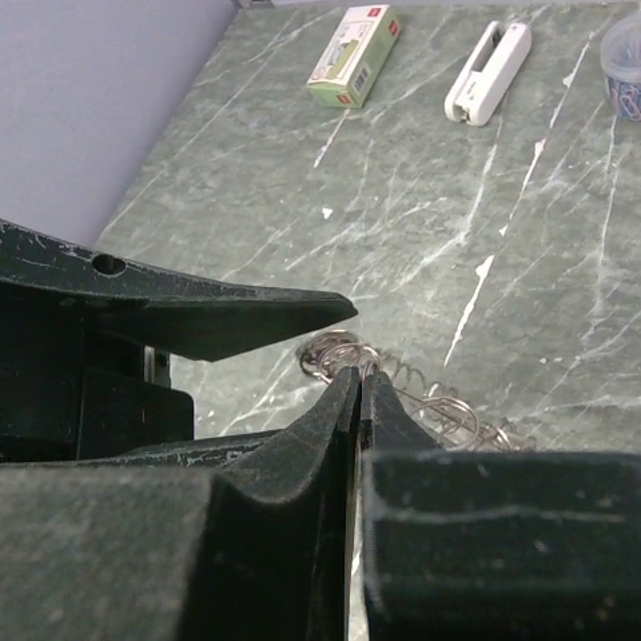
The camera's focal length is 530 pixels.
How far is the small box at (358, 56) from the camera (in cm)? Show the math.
Physical size ≈ 6.2 cm
Edges: (330, 41), (380, 68)
Size in pixels = √((380 − 330)² + (68 − 41)²) = 57 px
Distance = focal length × physical size / size in pixels = 530 × 6.2 / 57 = 57.6 cm
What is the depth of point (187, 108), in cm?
69.5
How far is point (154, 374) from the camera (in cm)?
20.9
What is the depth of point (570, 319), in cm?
38.5
